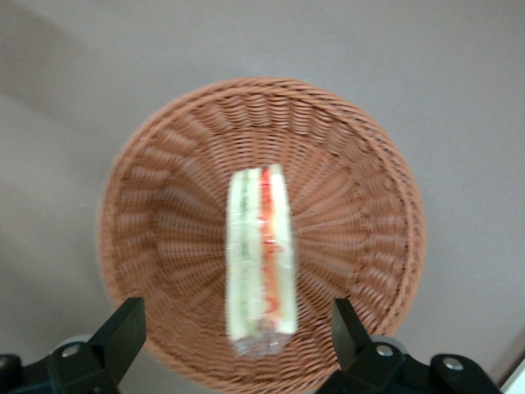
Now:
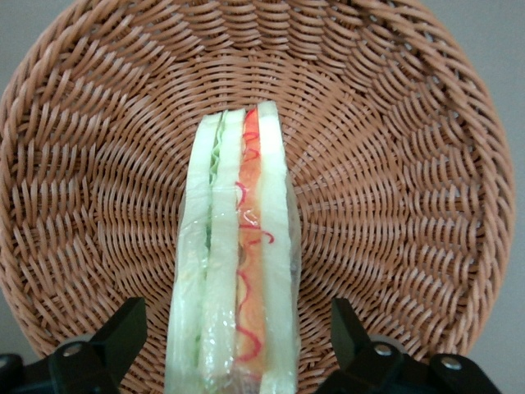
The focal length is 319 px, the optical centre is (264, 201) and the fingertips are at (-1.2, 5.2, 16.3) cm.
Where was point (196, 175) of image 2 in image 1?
[233, 212]
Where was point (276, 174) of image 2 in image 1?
[283, 212]
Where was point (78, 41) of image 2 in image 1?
[159, 130]
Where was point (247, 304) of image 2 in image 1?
[268, 284]
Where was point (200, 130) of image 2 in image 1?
[232, 182]
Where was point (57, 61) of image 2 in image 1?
[147, 143]
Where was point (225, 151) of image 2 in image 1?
[250, 197]
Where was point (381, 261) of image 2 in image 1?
[351, 264]
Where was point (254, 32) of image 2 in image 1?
[265, 119]
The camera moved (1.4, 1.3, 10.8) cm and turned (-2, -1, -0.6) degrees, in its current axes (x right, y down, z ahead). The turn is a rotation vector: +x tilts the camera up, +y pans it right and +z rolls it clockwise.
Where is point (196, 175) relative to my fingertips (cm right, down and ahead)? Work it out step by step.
Match in image 1: (233, 212)
Lens distortion: small
Corrected for the turn = (233, 212) rotated by (2, 1, 0.6) degrees = (239, 201)
Shift in x = 239 - 196 = 43 px
Pixels from centre = 239 - 264 = -25 px
Depth = (focal length * move right - pixels from centre * move ahead) / shift = (319 * 1.4 - (-25) * 10.8) / 43 = (446.6 - (-270)) / 43 = 716.6 / 43 = 16.7 cm
Right of the camera = (x - centre x) * depth / focal length = (196 - 264) * 16.7 / 319 = -3.6 cm
Down from the camera = (y - centre y) * depth / focal length = (175 - 201) * 16.7 / 319 = -1.4 cm
Offset = (right, down, depth) - fingertips = (-3.6, -1.4, 16.7) - (-1.2, 5.2, 16.3) = (-2.4, -6.6, 0.4) cm
Between the fingers? no
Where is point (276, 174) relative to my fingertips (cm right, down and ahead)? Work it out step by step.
Match in image 1: (283, 212)
Lens distortion: small
Corrected for the turn = (283, 212) rotated by (2, 1, 0.6) degrees = (289, 201)
Shift in y = 201 - 174 = 27 px
Pixels from centre = 201 - 201 = 0 px
Depth = (focal length * move down - pixels from centre * move ahead) / shift = (319 * 1.3 - 0 * 10.8) / 27 = (414.7 - 0) / 27 = 414.7 / 27 = 15.4 cm
Right of the camera = (x - centre x) * depth / focal length = (276 - 264) * 15.4 / 319 = 0.6 cm
Down from the camera = (y - centre y) * depth / focal length = (174 - 201) * 15.4 / 319 = -1.3 cm
Offset = (right, down, depth) - fingertips = (0.6, -1.3, 15.4) - (-1.2, 5.2, 16.3) = (1.8, -6.5, -0.9) cm
Between the fingers? no
